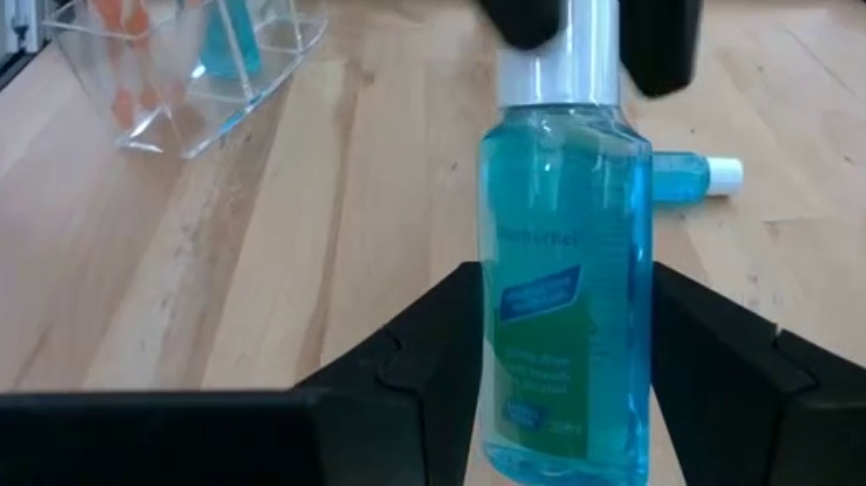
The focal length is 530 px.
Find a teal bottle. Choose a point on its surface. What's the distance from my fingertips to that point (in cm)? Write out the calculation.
Where the fingertips would meet: at (560, 280), depth ≈ 10.9 cm
Teal bottle: at (566, 161), depth ≈ 8.8 cm
Ahead = object depth - fingertip depth = 8.8 - 10.9 = -2.1 cm
Right of the fingertips ≈ -0.1 cm
Down from the fingertips ≈ -2.3 cm
Distance = √(ahead² + right² + down²) = √((-2.1)² + (-0.1)² + (-2.3)²) = 3.1 cm
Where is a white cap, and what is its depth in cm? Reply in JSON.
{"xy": [559, 73], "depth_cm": 9.1}
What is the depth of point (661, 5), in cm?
11.4
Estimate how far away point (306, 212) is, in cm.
29.1
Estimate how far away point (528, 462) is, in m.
0.090
